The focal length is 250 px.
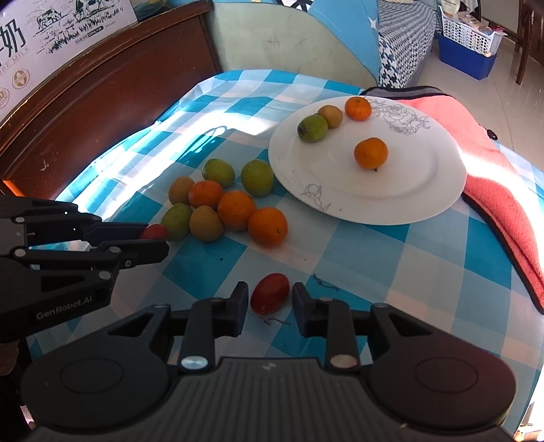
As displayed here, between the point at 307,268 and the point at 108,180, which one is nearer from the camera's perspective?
the point at 307,268

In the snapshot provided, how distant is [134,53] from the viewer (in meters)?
0.28

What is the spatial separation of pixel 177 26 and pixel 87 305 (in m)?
0.45

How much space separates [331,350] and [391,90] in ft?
1.20

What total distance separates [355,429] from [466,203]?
0.778 feet

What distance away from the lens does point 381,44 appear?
0.32 meters

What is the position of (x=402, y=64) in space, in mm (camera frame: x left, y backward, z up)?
(-353, -491, 432)

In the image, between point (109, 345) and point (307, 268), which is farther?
point (307, 268)

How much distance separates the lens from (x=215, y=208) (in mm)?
215

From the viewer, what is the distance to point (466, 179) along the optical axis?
0.589 feet

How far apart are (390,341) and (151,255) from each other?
15.7 cm

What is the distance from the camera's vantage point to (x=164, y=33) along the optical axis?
0.30 metres

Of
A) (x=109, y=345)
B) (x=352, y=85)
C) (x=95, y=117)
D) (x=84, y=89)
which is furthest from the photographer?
(x=352, y=85)

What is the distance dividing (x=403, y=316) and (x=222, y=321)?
67mm

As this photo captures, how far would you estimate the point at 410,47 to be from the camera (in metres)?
0.53

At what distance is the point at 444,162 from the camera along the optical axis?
197mm

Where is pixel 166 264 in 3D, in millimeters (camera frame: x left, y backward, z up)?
(89, -207, -31)

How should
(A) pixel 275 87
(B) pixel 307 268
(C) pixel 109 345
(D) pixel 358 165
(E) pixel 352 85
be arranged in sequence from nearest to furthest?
1. (C) pixel 109 345
2. (B) pixel 307 268
3. (D) pixel 358 165
4. (E) pixel 352 85
5. (A) pixel 275 87

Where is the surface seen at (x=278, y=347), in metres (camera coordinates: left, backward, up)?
(-0.007, -0.153, -0.078)

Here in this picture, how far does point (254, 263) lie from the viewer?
19.2 cm

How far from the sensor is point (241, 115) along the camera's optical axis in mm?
326

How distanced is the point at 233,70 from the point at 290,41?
0.13m

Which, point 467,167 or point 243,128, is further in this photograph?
point 243,128
